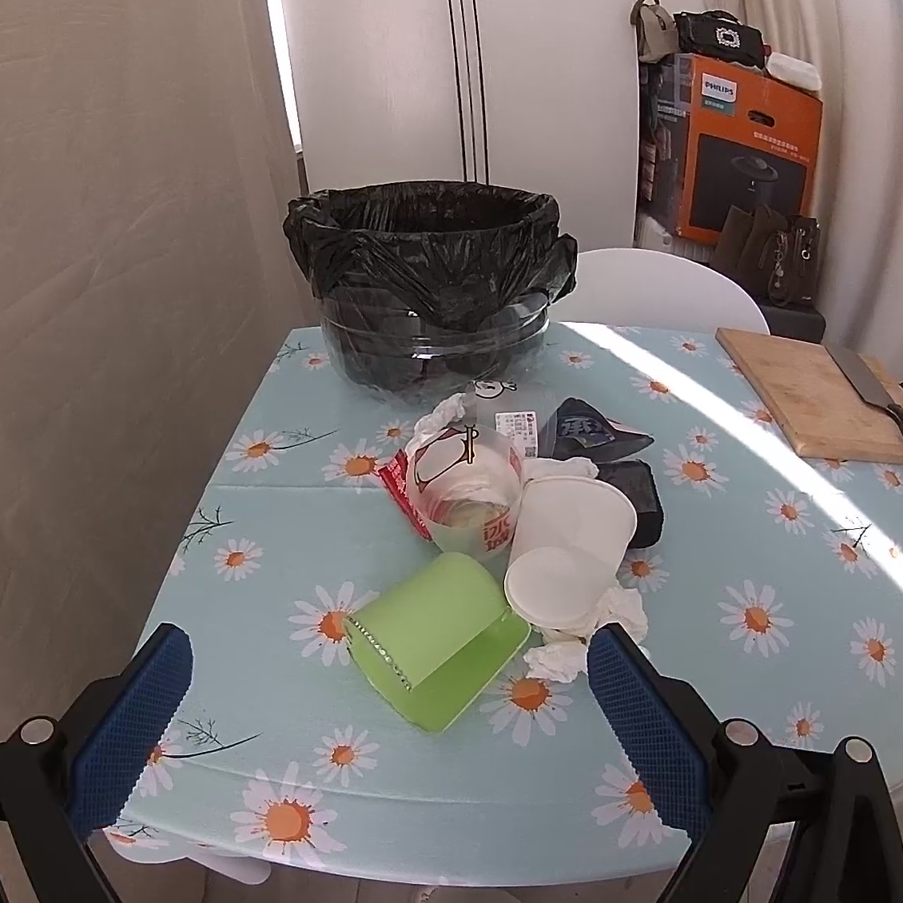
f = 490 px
The width across the green cup @ (430, 642) works out to 3.7 inches.
The camera sees the green cup @ (430, 642) at a depth of 10.1 inches.
